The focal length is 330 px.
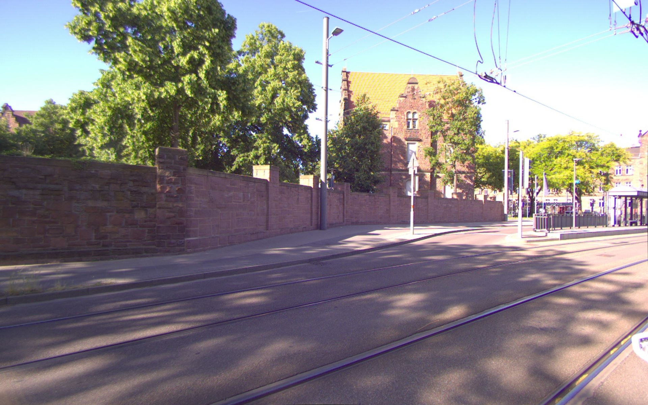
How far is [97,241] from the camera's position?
26.6 feet

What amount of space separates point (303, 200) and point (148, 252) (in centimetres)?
828

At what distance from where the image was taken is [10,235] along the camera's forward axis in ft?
23.8

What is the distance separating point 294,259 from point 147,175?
436 cm

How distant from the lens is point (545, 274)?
7451 millimetres

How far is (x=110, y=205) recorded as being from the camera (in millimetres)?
8229

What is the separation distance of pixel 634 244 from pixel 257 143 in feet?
91.6

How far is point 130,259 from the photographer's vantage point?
8007 mm

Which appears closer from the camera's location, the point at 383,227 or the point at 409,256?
the point at 409,256

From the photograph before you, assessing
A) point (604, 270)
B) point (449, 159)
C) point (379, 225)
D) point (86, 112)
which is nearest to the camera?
point (604, 270)

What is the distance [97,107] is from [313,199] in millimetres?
10246

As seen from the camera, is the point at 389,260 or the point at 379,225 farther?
the point at 379,225

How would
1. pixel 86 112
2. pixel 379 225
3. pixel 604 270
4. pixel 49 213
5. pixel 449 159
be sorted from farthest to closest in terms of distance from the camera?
pixel 449 159, pixel 379 225, pixel 86 112, pixel 604 270, pixel 49 213

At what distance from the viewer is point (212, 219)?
1012 centimetres

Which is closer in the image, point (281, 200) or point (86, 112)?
point (281, 200)

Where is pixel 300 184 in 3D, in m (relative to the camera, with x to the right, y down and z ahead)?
(-1.23, -0.91, 15.69)

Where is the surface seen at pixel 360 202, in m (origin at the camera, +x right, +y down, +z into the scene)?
(2.29, -0.16, 22.48)

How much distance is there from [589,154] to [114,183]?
60.4 metres

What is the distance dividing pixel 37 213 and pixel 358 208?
17.2 metres

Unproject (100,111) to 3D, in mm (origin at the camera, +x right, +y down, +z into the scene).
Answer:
(-9840, -3923, 14472)

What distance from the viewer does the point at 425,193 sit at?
27519 millimetres

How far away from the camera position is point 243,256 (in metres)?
8.55

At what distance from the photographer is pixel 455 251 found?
35.9 ft
